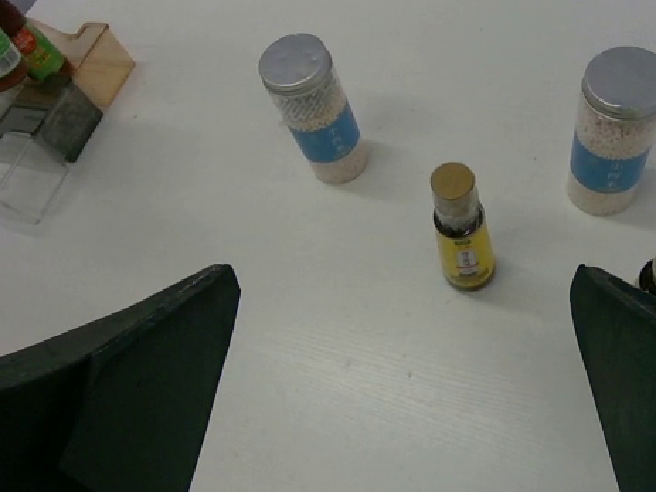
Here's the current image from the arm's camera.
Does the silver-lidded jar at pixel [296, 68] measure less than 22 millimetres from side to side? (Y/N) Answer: N
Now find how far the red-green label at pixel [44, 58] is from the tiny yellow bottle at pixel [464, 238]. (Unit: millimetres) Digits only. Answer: 514
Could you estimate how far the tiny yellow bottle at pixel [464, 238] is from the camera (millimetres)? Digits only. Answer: 392
